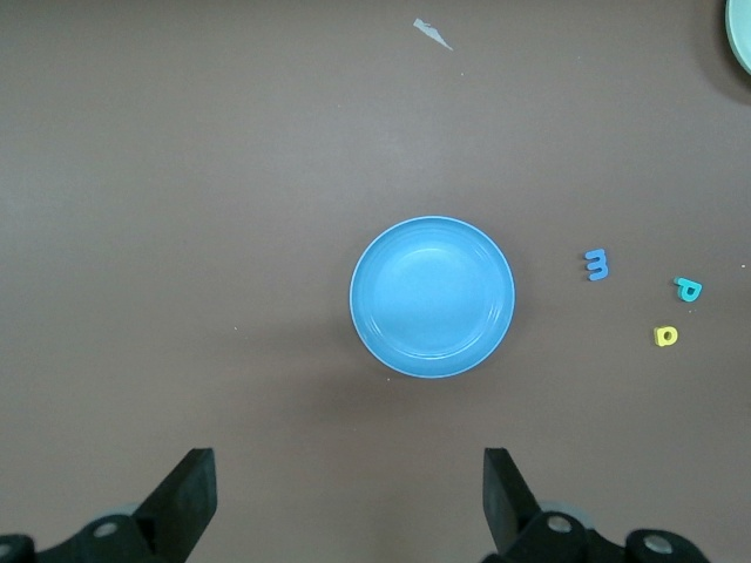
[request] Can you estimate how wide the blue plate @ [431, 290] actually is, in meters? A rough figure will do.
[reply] 0.20
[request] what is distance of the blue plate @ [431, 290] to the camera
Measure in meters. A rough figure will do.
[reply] 0.56
